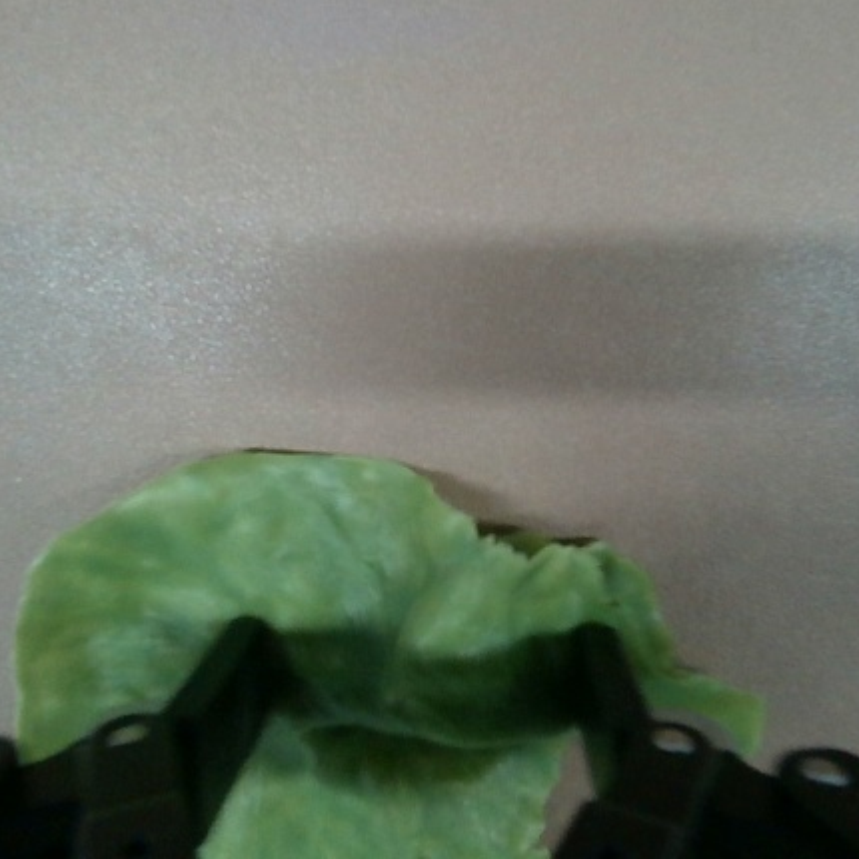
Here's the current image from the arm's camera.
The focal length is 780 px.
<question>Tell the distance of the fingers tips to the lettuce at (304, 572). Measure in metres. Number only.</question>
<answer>0.044</answer>
